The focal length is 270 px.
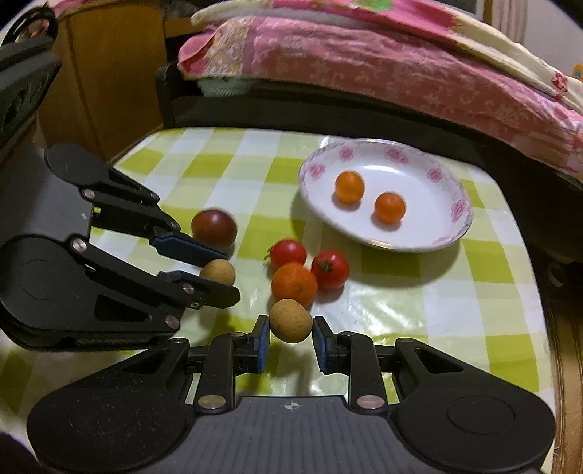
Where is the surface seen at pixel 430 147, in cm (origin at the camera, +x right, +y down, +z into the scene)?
(19.8, -15.7, 33.1)

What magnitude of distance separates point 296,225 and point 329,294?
81mm

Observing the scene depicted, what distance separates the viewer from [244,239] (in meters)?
0.25

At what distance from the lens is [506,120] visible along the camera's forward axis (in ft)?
0.85

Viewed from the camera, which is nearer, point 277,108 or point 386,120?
point 386,120

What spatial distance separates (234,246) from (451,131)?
33.5cm

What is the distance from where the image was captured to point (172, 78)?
1.168 feet

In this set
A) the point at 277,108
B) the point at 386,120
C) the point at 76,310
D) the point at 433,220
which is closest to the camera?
the point at 76,310

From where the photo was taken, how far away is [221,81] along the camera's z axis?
1.224 ft

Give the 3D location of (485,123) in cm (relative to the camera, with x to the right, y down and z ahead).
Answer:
(27.4, -19.0, 27.8)

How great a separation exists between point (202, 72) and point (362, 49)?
252 mm

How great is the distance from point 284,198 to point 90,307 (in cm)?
23.7

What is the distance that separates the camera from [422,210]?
261 millimetres

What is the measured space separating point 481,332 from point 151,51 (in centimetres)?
104.5

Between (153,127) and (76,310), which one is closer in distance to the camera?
(76,310)

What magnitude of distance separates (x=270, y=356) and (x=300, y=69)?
362 mm

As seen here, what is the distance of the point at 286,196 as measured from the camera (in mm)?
289

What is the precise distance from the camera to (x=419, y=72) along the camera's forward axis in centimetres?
27.0

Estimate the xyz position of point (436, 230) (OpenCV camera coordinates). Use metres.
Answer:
(0.140, -0.026, 0.237)

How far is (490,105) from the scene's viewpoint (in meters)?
0.26

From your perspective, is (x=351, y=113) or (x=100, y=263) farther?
(x=351, y=113)

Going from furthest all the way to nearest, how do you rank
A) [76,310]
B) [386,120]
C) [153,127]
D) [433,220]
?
[153,127] > [386,120] > [433,220] > [76,310]

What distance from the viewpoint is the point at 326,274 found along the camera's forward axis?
0.640 ft
